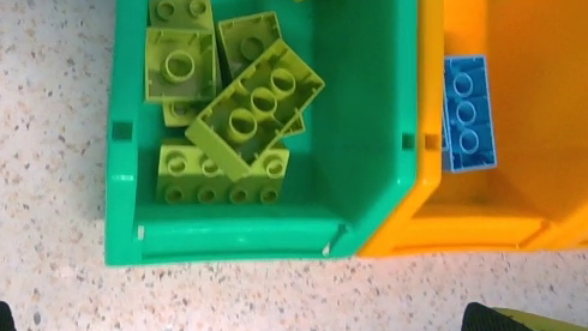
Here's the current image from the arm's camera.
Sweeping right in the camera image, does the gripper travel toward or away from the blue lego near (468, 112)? toward
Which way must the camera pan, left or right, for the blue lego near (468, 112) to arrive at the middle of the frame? right
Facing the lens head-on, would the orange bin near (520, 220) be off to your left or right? left
